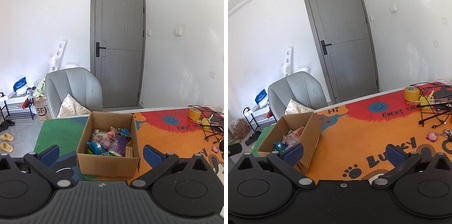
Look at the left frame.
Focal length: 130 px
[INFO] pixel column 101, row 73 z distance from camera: 75.9 inches
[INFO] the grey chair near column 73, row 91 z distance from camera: 38.4 inches
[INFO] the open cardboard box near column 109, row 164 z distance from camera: 11.7 inches
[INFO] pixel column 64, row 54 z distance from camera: 65.2 inches
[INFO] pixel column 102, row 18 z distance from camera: 59.7 inches
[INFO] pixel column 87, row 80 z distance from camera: 39.6 inches
